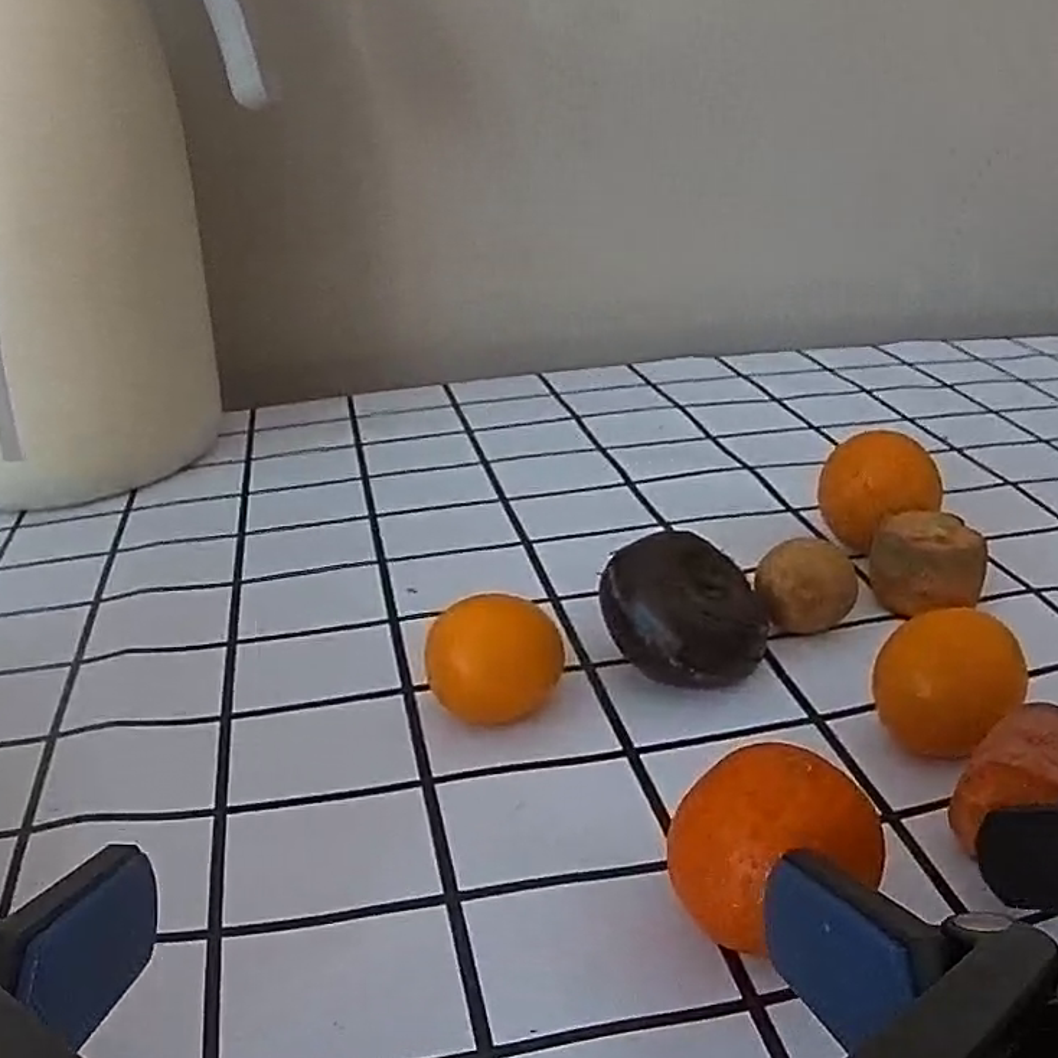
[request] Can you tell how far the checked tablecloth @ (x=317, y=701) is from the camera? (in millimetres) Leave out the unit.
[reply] 278
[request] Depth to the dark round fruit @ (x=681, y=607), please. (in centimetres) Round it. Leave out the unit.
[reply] 26
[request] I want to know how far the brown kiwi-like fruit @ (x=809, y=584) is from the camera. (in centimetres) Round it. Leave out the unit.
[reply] 28
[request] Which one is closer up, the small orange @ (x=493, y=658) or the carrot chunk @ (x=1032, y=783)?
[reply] carrot chunk
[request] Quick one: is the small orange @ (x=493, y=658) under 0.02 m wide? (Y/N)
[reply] N
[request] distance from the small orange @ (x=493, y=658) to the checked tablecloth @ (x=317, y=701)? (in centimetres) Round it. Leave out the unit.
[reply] 5
